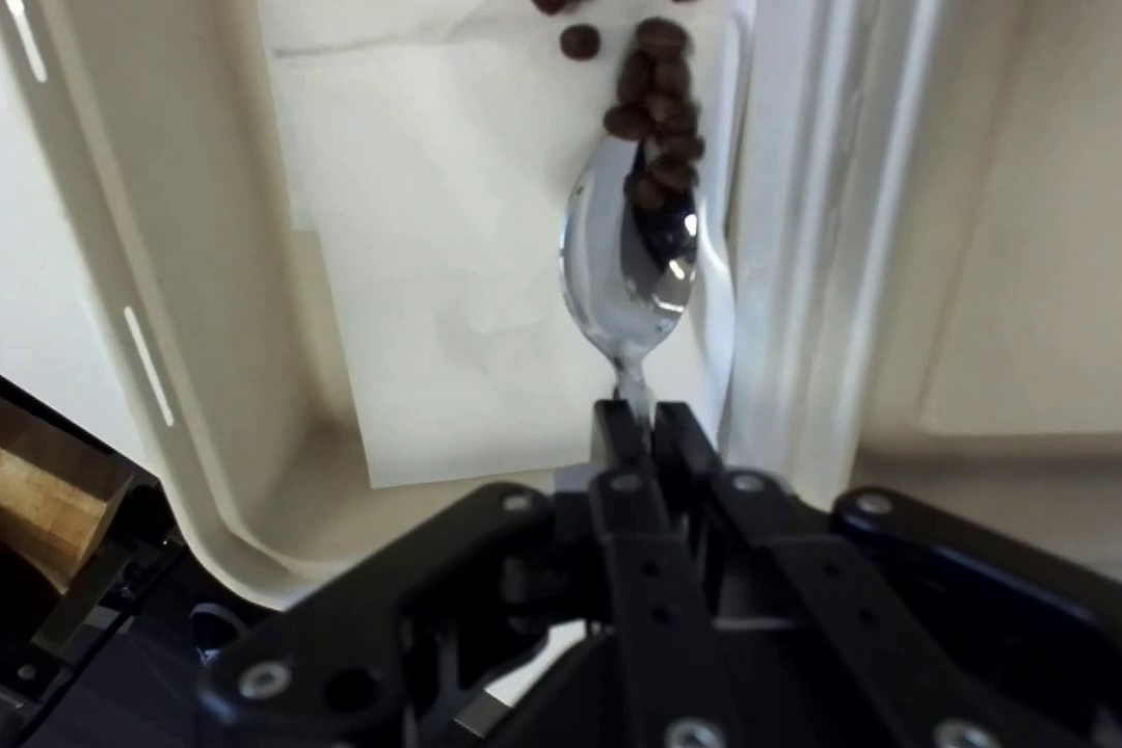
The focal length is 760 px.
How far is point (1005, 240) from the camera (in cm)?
19.0
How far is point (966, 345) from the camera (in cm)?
21.0
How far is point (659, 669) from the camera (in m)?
0.077
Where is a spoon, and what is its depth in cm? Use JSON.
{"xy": [624, 265], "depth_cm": 17.5}
